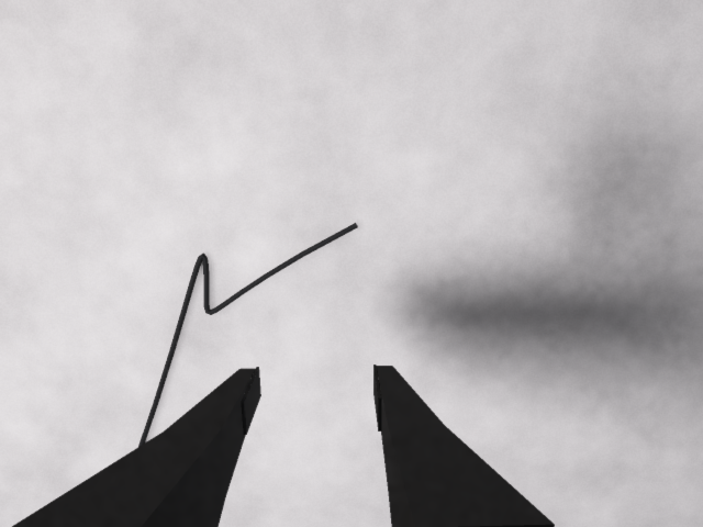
Operator: How far is the spot at pixel (543, 358) from where the picture was taken, in centimetres?
Robot: 25.0 centimeters
Operator: How far back from the lens is the spot at pixel (611, 472), in centimetres?
Robot: 26.4 centimeters
Operator: How much distance separates the camera from the spot at pixel (28, 275), in centimetres?
Robot: 24.8 centimeters
Operator: How far away from the viewer does the spot at pixel (379, 444) sit, in centimetres?
Robot: 26.4 centimeters
Operator: what depth is the spot at pixel (499, 378) at
[centimetres]
Robot: 25.3 centimeters
Operator: what is distance of the spot at pixel (553, 427) to the camera
[centimetres]
Robot: 25.9 centimeters
Operator: How far would I have to move to get from the spot at pixel (655, 208) to the spot at pixel (543, 358) in a straight line, in centimetres?
Robot: 10.0 centimeters
Operator: The spot at pixel (655, 208) is how far from the camera, in centimetres?
Robot: 23.1 centimeters
